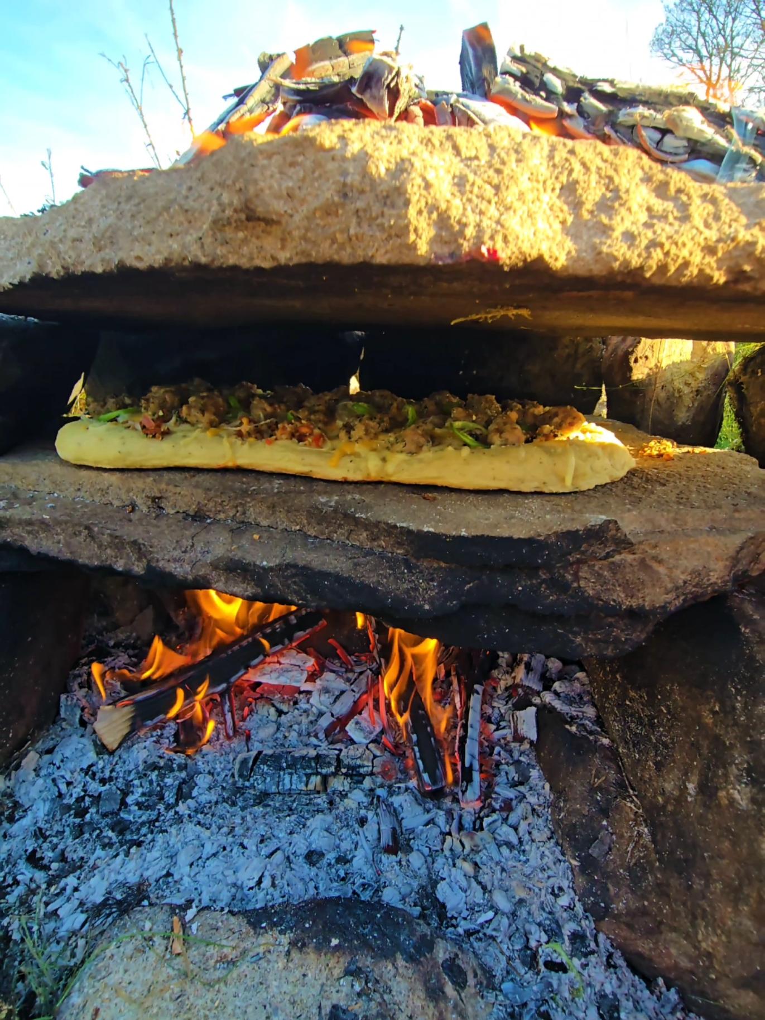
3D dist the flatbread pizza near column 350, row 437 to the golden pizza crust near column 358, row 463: 19 millimeters
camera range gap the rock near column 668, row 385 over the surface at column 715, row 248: 284 millimeters
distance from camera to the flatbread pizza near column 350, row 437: 328 millimeters
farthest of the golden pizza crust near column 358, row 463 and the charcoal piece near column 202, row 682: the charcoal piece
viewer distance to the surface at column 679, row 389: 489 millimeters
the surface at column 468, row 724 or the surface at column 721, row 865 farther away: the surface at column 468, row 724
